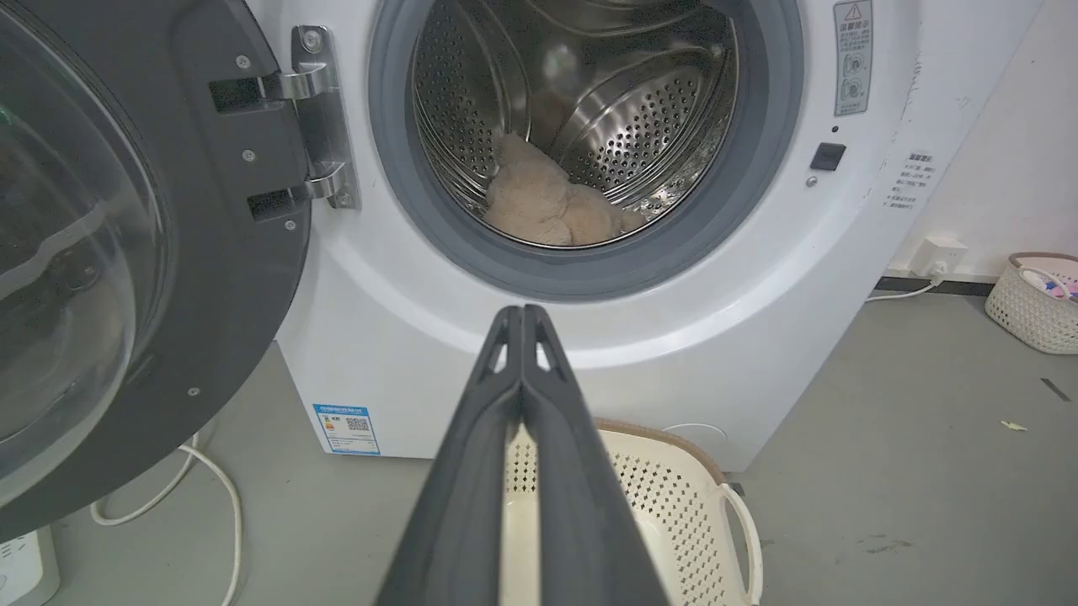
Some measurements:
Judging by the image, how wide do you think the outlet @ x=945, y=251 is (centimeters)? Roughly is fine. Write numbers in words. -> Ten centimetres.
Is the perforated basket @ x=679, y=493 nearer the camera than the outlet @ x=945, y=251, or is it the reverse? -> The perforated basket.
